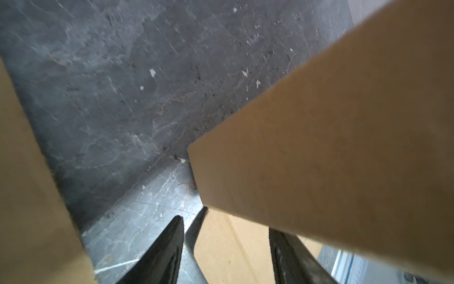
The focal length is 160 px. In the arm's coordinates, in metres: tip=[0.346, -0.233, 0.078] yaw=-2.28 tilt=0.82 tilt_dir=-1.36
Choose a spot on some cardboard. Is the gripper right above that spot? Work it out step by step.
Cardboard: pixel (43, 255)
Spot straight below the gripper: (186, 203)
Offset right in the image ≈ -0.089 m
Offset up in the image ≈ -0.016 m
Image right, in the arm's axes = (cos(yaw), sin(yaw)) = (cos(-2.28), sin(-2.28)) = (-0.651, -0.759)
Image up, in the arm's axes = (-sin(yaw), cos(yaw)) = (0.759, -0.651)
Move = offset right × image right + offset up × image up = -0.089 × (-0.651, -0.759) + (-0.016) × (0.759, -0.651) = (0.046, 0.078) m
New position = tip + move = (0.346, -0.233) + (0.046, 0.078) = (0.392, -0.155) m
Distance to move = √(0.046² + 0.078²) = 0.091 m
Lined up (within 0.02 m)? 0.091 ≥ 0.02, so no
